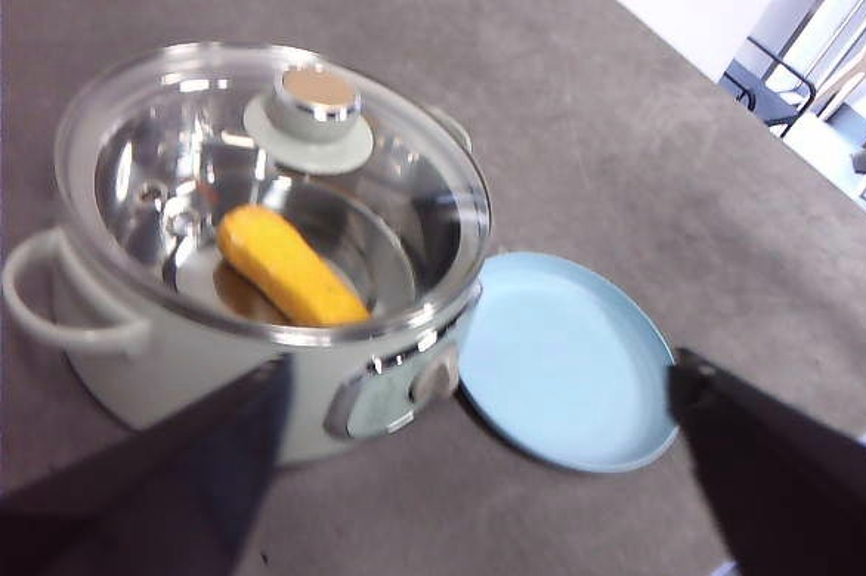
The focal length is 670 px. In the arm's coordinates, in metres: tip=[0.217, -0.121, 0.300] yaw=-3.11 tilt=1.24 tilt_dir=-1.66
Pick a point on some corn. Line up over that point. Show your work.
Corn: pixel (288, 269)
Where the gripper would land: below the image
Offset right in the image ≈ -0.056 m
Offset up in the image ≈ 0.212 m
Image right, in the arm's axes = (cos(yaw), sin(yaw)) = (cos(-3.11), sin(-3.11)) = (-1.000, -0.032)
Image up, in the arm's axes = (-sin(yaw), cos(yaw)) = (0.032, -1.000)
Move = offset right · image right + offset up · image up = -0.056 · (-1.000, -0.032) + 0.212 · (0.032, -1.000) = (0.063, -0.210) m
Target = tip + move = (0.217, -0.121) + (0.063, -0.210) = (0.280, -0.331) m
Distance to move = √(0.063² + (-0.210)²) = 0.219 m
Lined up to begin with (within 0.02 m)? 0.219 ≥ 0.02, so no
